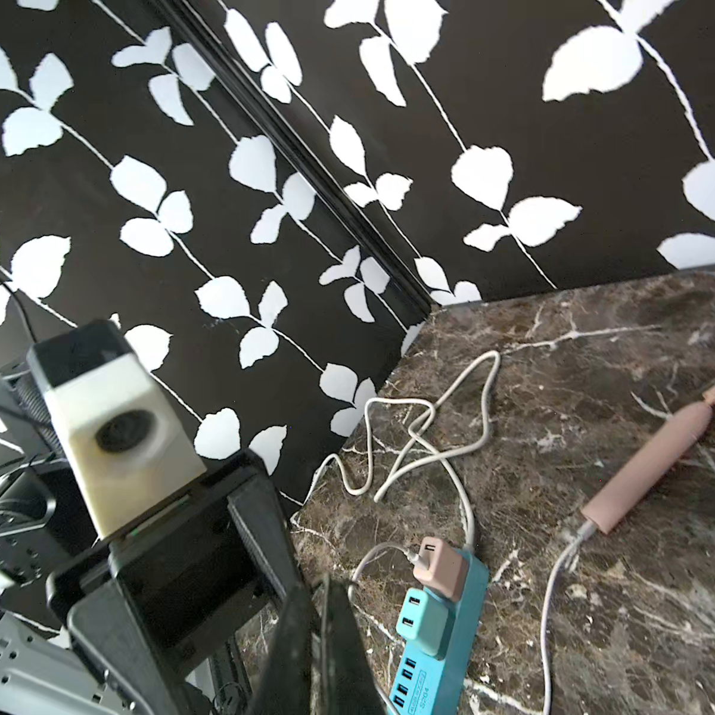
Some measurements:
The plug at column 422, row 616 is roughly 4.2cm across.
